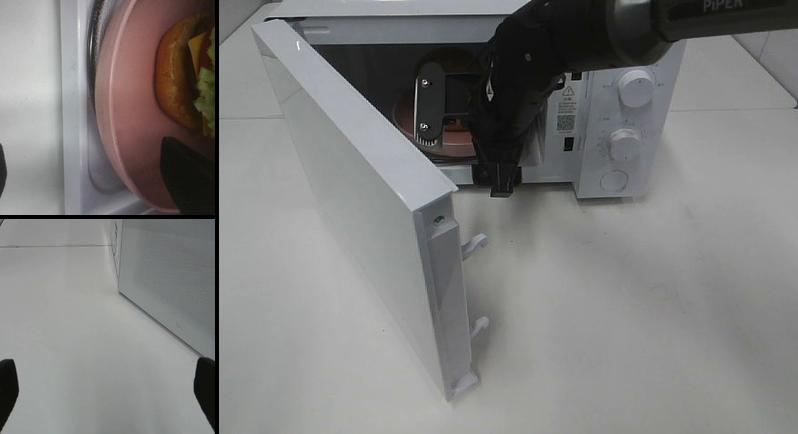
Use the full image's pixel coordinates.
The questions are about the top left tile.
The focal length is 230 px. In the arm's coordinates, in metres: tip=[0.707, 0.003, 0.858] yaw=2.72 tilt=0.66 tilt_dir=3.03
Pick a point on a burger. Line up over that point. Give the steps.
Burger: at (183, 82)
Where the gripper would land: (12, 117)
Error right in the image ≈ 0.113 m
Error up in the image ≈ 0.031 m
Image right, in the arm's axes = (cos(yaw), sin(yaw)) = (cos(2.72), sin(2.72)) = (-0.912, 0.409)
Image up, in the arm's axes = (-sin(yaw), cos(yaw)) = (-0.409, -0.912)
Move = error right * image right + error up * image up = 0.113 * (-0.912, 0.409) + 0.031 * (-0.409, -0.912) = (-0.116, 0.018) m
Target = tip + move = (0.707, 0.003) + (-0.116, 0.018) = (0.591, 0.021) m
Length of the move = sqrt((-0.116)^2 + 0.018^2) = 0.117 m
Lined up already (within 0.02 m)? 0.117 >= 0.02, so no
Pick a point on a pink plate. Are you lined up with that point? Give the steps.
Pink plate: at (135, 109)
Where the gripper would land: (12, 117)
Error right in the image ≈ 0.088 m
Error up in the image ≈ 0.006 m
Image right, in the arm's axes = (cos(yaw), sin(yaw)) = (cos(2.72), sin(2.72)) = (-0.912, 0.409)
Image up, in the arm's axes = (-sin(yaw), cos(yaw)) = (-0.409, -0.912)
Move = error right * image right + error up * image up = 0.088 * (-0.912, 0.409) + 0.006 * (-0.409, -0.912) = (-0.083, 0.031) m
Target = tip + move = (0.707, 0.003) + (-0.083, 0.031) = (0.624, 0.034) m
Length of the move = sqrt((-0.083)^2 + 0.031^2) = 0.089 m
Lined up (within 0.02 m)? 0.089 >= 0.02, so no
